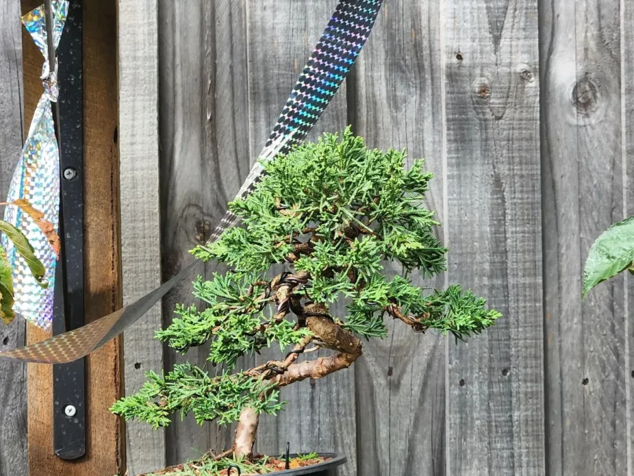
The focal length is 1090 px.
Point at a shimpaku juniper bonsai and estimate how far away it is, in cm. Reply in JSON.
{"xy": [300, 283], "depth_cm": 91.9}
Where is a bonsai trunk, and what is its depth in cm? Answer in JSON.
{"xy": [302, 370], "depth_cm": 95.0}
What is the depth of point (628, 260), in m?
0.746
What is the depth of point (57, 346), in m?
0.983
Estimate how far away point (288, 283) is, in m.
0.917
